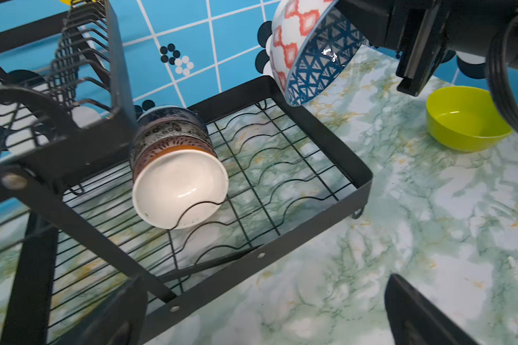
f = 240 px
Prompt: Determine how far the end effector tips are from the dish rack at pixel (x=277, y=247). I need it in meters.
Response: Something like 0.182 meters.

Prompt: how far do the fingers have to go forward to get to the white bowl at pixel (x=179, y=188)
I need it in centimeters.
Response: Estimated 23.4 centimeters.

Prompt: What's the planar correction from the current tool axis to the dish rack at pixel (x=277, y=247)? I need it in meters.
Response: It's 0.019 meters right and 0.123 meters down in the gripper's frame.

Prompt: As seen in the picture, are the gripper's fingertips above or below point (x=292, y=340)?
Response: In the picture, the gripper's fingertips are above point (x=292, y=340).

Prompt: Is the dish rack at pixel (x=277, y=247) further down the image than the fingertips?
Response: No.

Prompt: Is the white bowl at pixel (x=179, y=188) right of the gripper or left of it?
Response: Left.

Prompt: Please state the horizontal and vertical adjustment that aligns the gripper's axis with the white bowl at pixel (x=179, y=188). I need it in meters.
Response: It's 0.119 meters left and 0.122 meters down.

